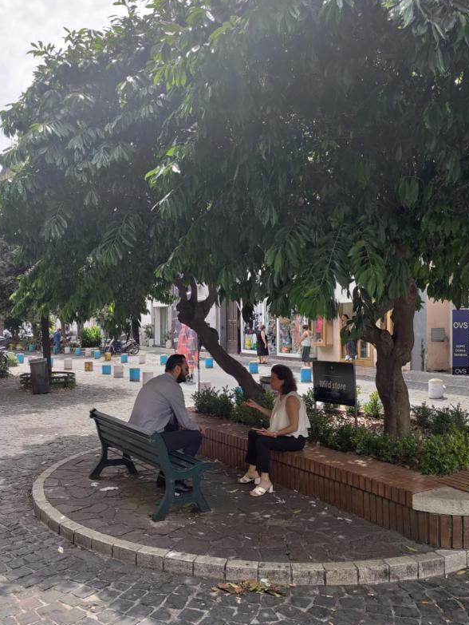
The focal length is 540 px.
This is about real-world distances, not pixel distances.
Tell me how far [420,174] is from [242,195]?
4.93 ft

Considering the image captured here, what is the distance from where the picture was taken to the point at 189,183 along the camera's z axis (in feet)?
15.1

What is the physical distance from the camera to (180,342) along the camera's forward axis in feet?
55.7

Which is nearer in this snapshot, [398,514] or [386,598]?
[386,598]

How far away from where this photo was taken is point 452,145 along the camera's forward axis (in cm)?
385

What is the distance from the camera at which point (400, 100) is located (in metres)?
4.14

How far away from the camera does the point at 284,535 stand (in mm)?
4443

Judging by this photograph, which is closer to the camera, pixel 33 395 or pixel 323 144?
pixel 323 144

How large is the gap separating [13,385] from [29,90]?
11600mm

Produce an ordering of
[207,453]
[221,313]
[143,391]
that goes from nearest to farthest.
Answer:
[143,391] → [207,453] → [221,313]

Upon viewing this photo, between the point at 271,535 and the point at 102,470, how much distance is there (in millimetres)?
2769

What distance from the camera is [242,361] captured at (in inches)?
1041

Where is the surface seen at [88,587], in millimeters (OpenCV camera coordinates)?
(-1024, 1924, 3728)

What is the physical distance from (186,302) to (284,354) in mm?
19256

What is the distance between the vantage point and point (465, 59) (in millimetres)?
3665

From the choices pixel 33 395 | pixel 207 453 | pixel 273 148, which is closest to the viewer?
pixel 273 148

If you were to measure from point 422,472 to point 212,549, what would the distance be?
1999 mm

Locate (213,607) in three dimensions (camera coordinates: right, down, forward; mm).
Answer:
(-137, 1909, 3463)

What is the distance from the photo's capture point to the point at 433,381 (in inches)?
531

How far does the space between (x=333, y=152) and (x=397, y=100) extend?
675 mm

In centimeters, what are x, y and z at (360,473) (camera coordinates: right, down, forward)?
(113, 144, 482)

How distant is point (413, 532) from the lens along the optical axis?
14.1 ft

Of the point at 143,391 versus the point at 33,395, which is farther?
the point at 33,395
